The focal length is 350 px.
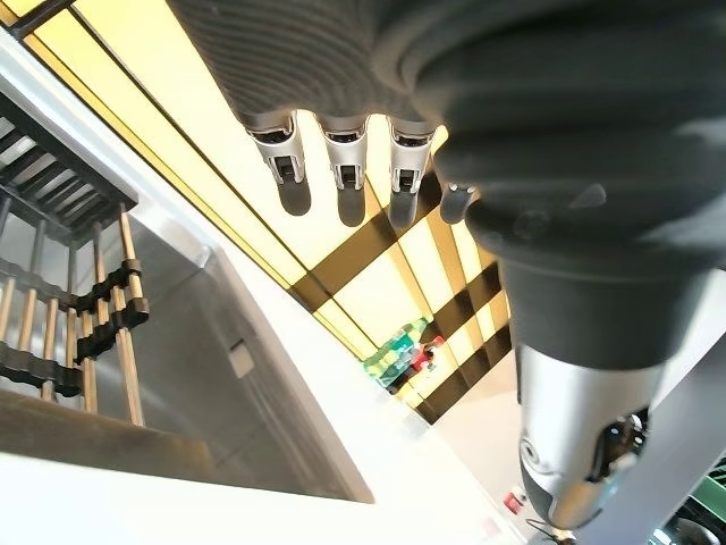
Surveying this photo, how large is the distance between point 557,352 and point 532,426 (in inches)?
1.63

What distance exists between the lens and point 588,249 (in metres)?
0.067

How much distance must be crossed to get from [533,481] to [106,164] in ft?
1.733

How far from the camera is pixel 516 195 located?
0.069m

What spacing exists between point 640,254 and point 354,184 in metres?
0.135

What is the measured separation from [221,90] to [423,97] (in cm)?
5.8

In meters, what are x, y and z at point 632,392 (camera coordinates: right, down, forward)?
(0.068, 0.026, 0.093)

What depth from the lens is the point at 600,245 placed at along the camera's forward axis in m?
0.066

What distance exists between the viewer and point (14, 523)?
73 mm

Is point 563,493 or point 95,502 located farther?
point 563,493

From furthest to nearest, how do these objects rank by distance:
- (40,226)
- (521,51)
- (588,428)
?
(40,226) → (588,428) → (521,51)

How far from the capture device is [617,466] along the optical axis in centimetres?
12.0

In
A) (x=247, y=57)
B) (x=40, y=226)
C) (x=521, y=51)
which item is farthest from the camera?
(x=40, y=226)

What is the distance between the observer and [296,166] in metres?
0.152

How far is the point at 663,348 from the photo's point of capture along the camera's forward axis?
0.265 feet

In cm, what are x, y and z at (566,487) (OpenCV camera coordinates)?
(7.3, 7.2, 13.2)

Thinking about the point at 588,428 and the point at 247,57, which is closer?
the point at 247,57

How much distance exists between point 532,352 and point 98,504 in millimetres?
123

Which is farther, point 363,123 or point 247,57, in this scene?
point 363,123

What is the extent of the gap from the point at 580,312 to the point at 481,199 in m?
0.033

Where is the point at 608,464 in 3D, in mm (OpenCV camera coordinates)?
(80, 58, 119)

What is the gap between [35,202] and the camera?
39.0cm

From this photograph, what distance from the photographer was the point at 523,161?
6.3 cm
